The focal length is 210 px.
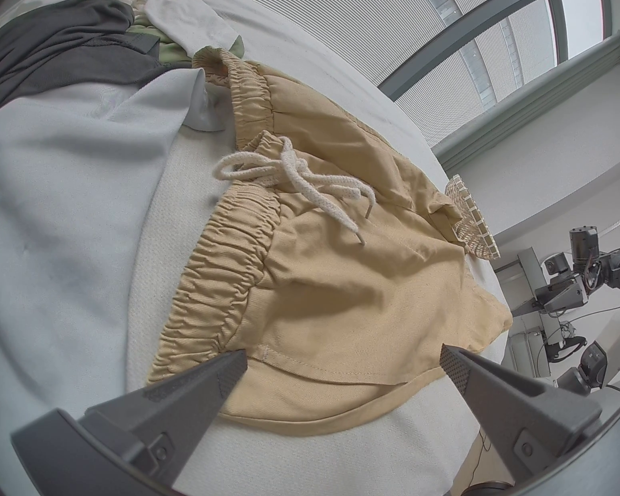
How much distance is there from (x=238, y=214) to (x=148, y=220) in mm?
54

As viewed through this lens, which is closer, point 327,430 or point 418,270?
point 327,430

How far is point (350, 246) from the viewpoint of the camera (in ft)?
0.478

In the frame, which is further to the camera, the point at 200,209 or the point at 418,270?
the point at 418,270

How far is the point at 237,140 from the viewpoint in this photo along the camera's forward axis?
0.465 feet

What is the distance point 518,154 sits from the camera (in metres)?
1.167

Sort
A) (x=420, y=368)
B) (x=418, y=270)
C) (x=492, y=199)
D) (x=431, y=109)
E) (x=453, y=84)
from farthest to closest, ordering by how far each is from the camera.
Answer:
1. (x=492, y=199)
2. (x=431, y=109)
3. (x=453, y=84)
4. (x=418, y=270)
5. (x=420, y=368)

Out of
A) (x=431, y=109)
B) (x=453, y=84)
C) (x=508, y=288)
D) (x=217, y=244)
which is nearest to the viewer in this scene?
(x=217, y=244)

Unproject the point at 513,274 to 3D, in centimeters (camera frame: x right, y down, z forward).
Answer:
(216.4, 29.2, 158.0)

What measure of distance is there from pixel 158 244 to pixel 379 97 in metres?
0.940

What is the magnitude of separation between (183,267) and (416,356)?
19.9 cm

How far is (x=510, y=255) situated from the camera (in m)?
1.599

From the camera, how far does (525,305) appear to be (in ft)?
4.670

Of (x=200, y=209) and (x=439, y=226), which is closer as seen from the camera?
(x=200, y=209)

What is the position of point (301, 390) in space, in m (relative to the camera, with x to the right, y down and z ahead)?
(-0.006, 0.079, 0.102)

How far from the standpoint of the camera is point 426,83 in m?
1.005

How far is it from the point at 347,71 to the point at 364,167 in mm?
752

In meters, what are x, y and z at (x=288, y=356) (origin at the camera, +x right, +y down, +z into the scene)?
(-0.013, 0.061, 0.109)

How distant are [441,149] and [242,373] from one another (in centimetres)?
198.8

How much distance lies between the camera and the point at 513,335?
4.931 feet

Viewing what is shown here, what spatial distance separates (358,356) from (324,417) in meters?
0.047

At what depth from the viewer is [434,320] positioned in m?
0.200

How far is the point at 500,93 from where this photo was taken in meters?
0.948
